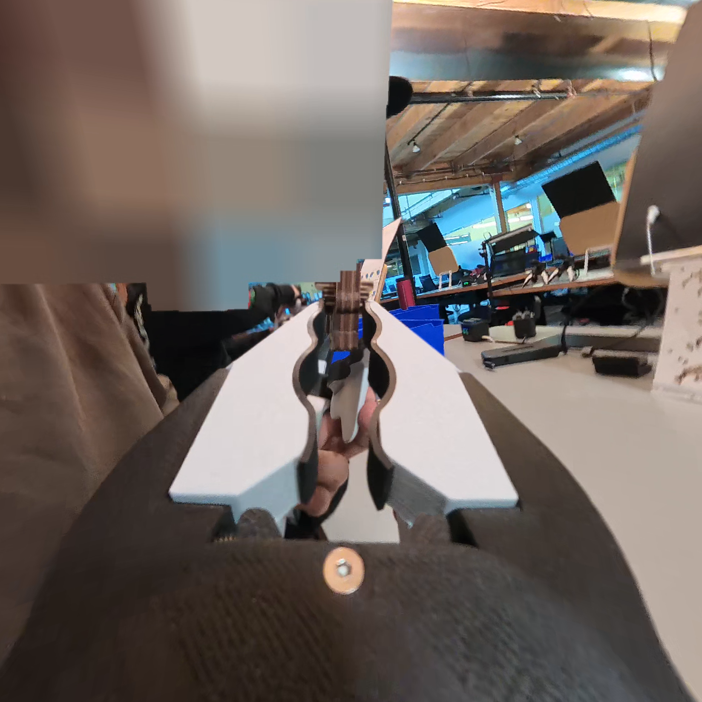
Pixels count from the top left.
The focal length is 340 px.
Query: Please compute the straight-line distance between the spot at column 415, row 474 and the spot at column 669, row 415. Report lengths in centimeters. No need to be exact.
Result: 44 centimetres
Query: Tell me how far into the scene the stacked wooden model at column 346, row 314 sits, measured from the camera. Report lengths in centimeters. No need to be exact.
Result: 14 centimetres
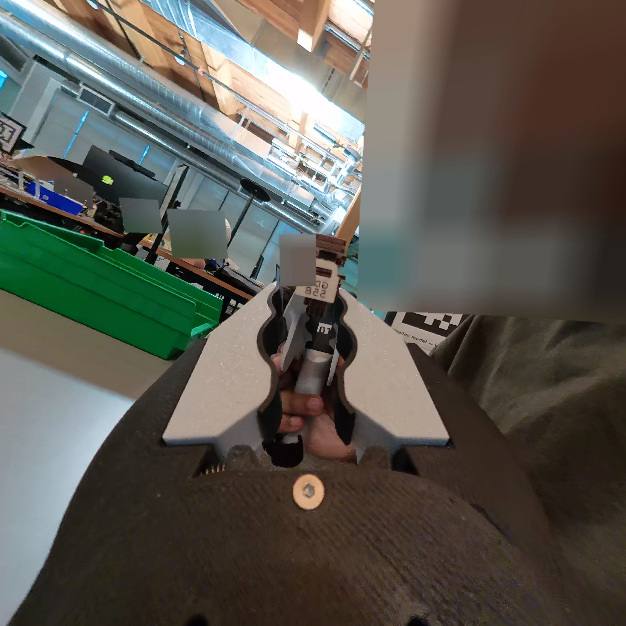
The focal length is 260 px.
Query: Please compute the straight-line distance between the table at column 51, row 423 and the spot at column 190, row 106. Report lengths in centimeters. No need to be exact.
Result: 528 centimetres
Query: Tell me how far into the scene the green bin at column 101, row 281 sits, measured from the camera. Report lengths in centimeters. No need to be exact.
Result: 38 centimetres
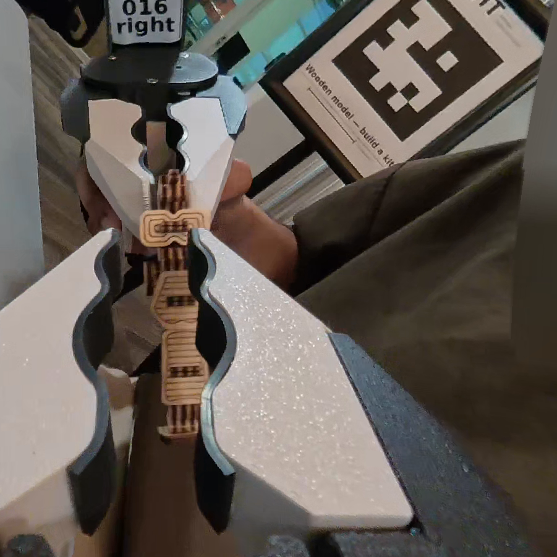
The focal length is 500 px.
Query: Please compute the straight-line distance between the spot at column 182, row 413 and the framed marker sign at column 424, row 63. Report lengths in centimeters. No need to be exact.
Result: 70 centimetres
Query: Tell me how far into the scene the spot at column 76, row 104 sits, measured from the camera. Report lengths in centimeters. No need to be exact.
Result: 23 centimetres
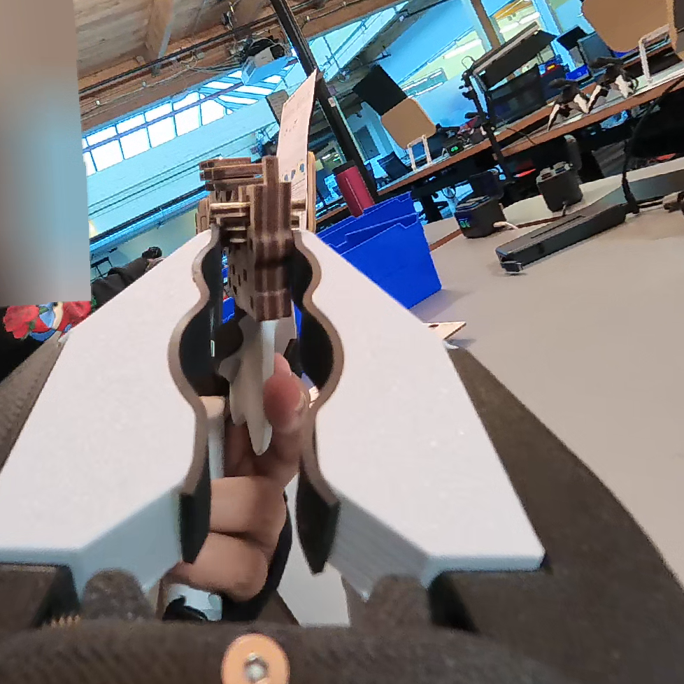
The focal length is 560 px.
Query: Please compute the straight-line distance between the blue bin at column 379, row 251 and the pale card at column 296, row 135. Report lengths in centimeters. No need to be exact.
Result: 94 centimetres
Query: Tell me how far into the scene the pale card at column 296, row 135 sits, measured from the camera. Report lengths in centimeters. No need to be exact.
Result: 149 centimetres
